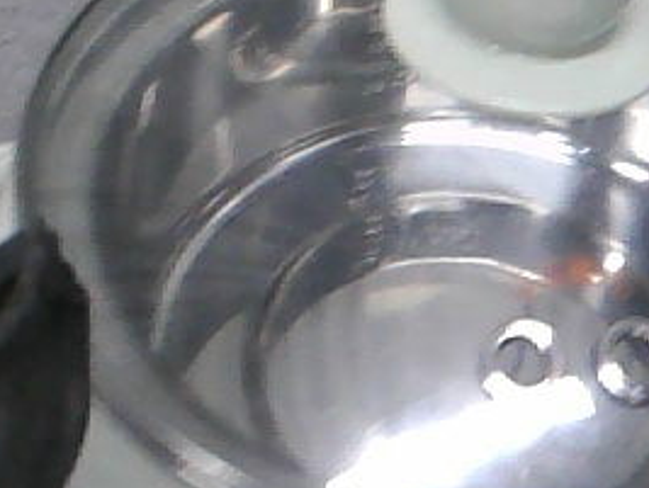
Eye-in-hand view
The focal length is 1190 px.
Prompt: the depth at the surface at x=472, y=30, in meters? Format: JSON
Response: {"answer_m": 0.262}

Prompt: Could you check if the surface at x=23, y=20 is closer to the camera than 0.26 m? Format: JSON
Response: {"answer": false}

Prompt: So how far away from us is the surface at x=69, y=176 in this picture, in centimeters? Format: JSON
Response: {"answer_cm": 28.6}

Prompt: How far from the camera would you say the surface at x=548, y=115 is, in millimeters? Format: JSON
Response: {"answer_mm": 253}

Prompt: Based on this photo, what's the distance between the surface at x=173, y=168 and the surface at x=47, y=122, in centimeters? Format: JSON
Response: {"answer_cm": 4.4}

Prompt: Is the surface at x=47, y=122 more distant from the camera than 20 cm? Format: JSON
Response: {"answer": true}

